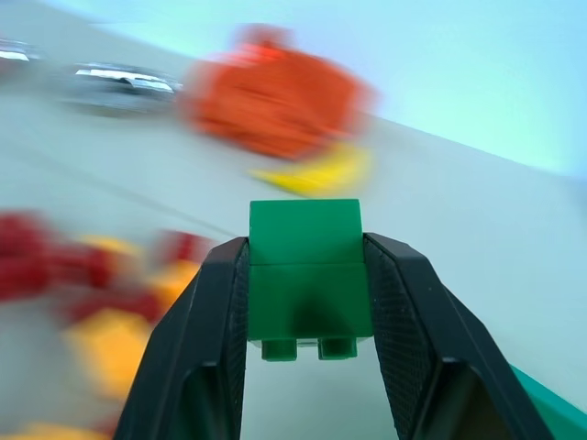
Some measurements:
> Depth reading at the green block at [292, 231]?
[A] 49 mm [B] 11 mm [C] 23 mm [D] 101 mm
D
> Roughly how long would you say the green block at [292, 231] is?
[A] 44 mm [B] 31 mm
B
